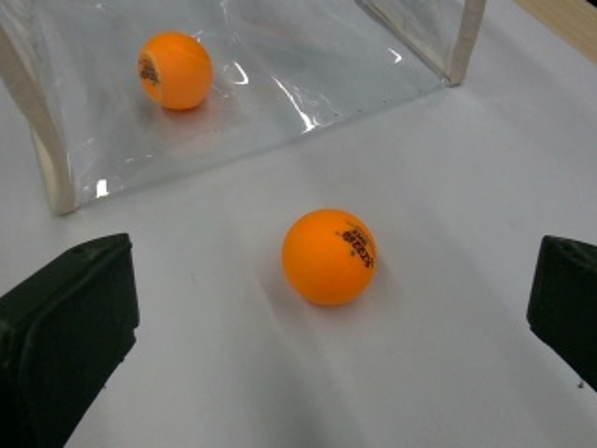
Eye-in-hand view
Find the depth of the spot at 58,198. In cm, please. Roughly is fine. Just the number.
18
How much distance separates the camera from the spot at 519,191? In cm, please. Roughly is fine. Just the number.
22
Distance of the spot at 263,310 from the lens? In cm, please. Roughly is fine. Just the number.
18
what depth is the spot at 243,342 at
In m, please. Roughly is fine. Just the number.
0.17
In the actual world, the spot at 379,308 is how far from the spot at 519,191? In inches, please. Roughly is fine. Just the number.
4
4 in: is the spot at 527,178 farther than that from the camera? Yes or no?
yes
